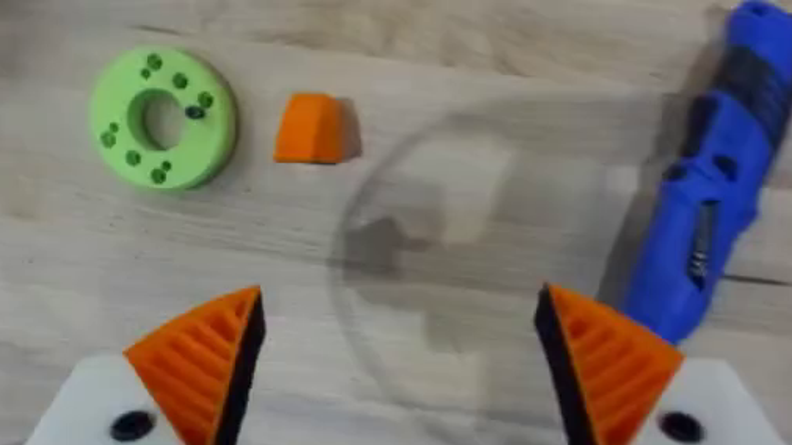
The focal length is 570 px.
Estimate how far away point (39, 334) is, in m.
0.411
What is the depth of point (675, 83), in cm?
34.8
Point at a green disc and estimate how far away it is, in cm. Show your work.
Pixel: (154, 71)
Opposite edges: (90, 118), (236, 118)
Size in the image = 236 - 90 = 146 px
Real size ≈ 9.1 cm
Depth = focal length · real size / size in the image = 570 · 9.1 / 146 = 35.5 cm
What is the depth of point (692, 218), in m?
0.322
